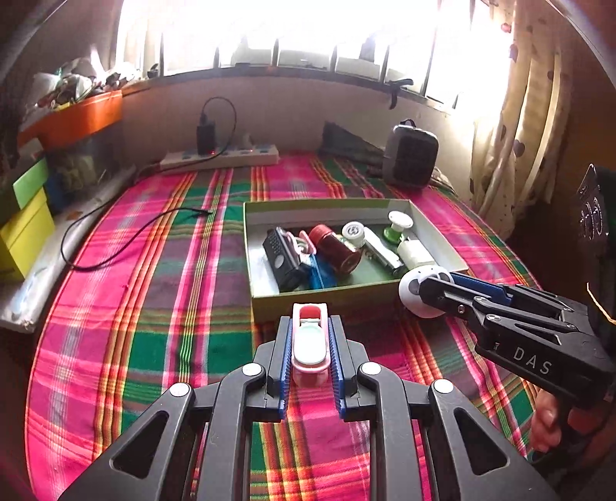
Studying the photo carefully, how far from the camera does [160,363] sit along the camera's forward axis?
0.155 m

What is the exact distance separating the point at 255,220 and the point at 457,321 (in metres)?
0.272

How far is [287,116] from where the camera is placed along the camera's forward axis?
0.495 metres

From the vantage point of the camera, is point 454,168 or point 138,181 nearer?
point 138,181

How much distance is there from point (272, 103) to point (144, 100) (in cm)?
32.5

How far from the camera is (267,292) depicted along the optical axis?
220 millimetres

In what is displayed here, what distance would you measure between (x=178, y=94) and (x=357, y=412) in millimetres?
637

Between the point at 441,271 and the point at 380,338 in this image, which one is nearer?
the point at 441,271

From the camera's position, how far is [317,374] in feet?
0.297

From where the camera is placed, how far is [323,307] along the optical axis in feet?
0.393

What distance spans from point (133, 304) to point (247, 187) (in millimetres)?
257

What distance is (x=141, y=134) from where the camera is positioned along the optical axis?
0.420 meters

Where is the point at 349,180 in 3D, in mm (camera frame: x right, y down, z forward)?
(84, -162, 449)

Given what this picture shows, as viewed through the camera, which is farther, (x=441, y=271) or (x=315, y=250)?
(x=315, y=250)

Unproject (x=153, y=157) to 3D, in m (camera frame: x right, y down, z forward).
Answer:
(-0.394, -0.268, 0.471)

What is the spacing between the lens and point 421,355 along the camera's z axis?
0.618 feet

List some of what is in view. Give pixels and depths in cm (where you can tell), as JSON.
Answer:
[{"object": "grey heater", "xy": [410, 155], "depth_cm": 41.2}, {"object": "white gadget", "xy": [414, 295], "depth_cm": 15.7}, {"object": "loose black cable", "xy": [132, 239]}, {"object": "power strip", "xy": [219, 155], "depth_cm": 43.0}, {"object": "green box", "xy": [330, 301]}]

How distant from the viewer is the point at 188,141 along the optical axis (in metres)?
0.476
